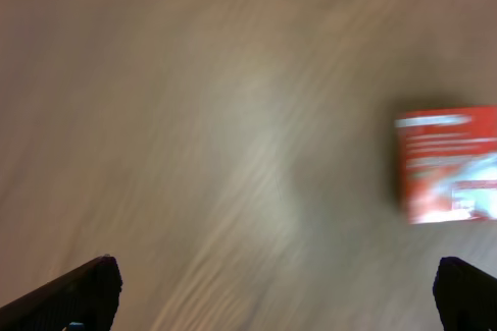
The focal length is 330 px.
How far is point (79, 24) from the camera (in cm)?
32.4
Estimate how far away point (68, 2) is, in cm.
32.4
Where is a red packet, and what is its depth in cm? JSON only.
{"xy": [457, 156], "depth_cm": 24.7}
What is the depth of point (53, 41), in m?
0.329
